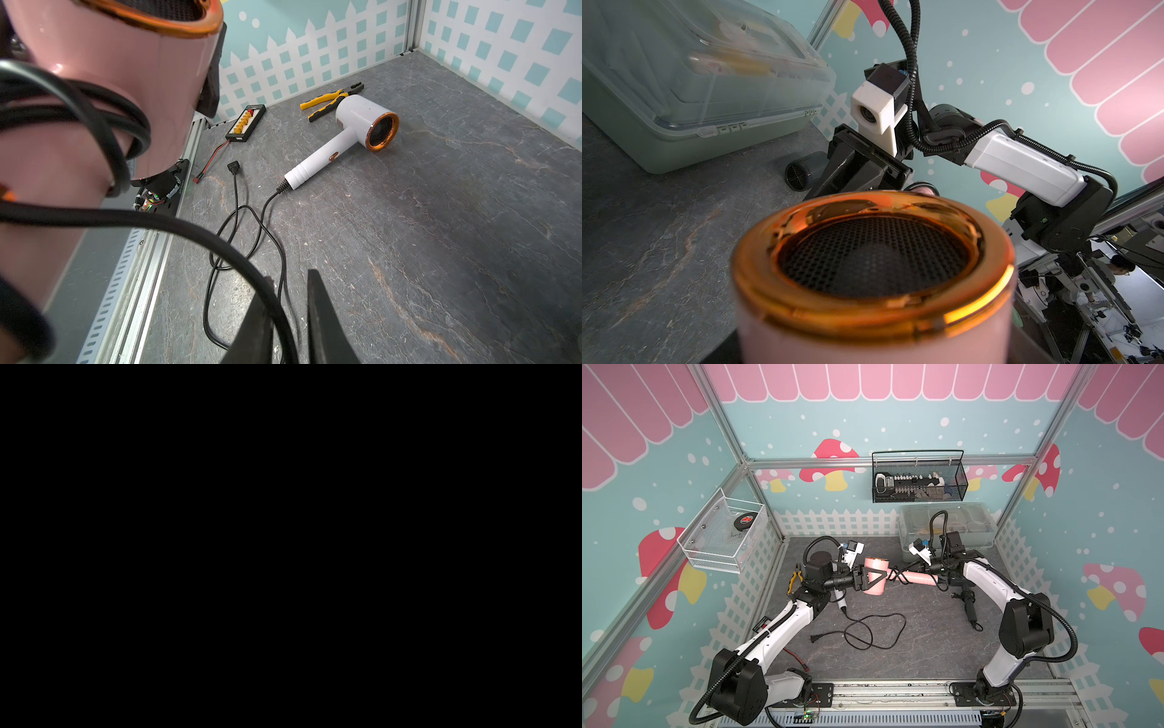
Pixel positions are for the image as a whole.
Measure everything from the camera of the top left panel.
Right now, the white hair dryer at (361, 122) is 35.0 cm from the gripper tips.
